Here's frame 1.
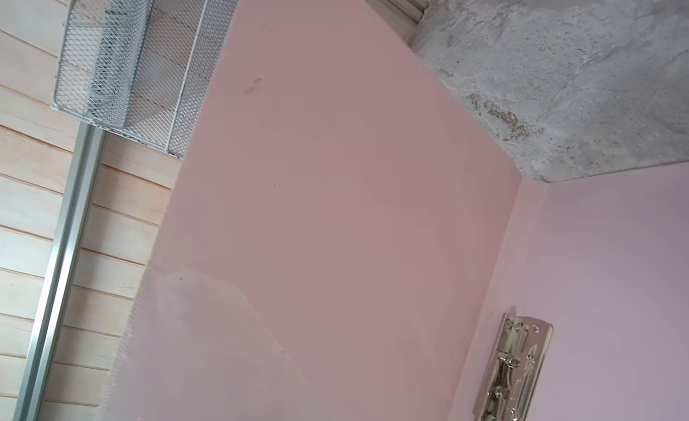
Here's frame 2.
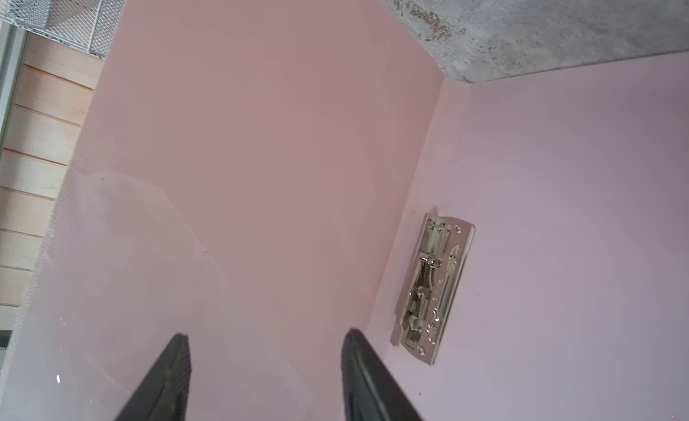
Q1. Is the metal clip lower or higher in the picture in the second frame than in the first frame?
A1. Higher

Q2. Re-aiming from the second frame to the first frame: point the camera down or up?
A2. Up

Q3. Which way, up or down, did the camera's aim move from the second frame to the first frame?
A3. Up

